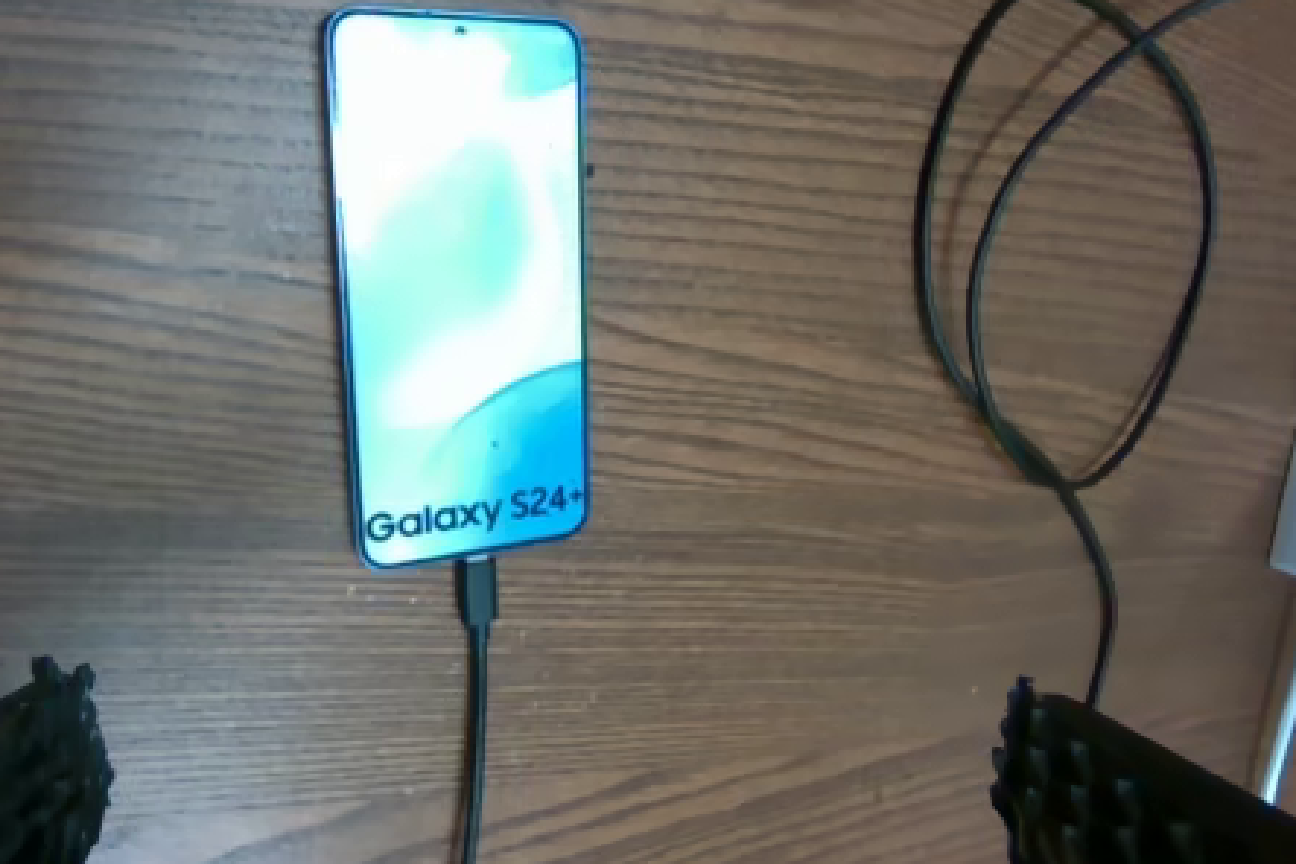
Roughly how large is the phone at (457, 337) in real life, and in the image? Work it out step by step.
Physical size ≈ 15.7 cm
Opposite edges: (453, 14), (461, 557)
Size in pixels = √((461 − 453)² + (557 − 14)²) = 543 px
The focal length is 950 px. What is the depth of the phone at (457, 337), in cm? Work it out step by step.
Distance from the camera = focal length × physical size ÷ size in pixels = 950 × 15.7 ÷ 543 = 27.5 cm
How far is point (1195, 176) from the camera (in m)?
0.428
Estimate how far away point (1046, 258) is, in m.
0.393
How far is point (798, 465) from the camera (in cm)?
35.3
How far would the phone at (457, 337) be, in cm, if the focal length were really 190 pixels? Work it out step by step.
Distance from the camera = focal length × physical size ÷ size in pixels = 190 × 15.7 ÷ 543 = 5.5 cm
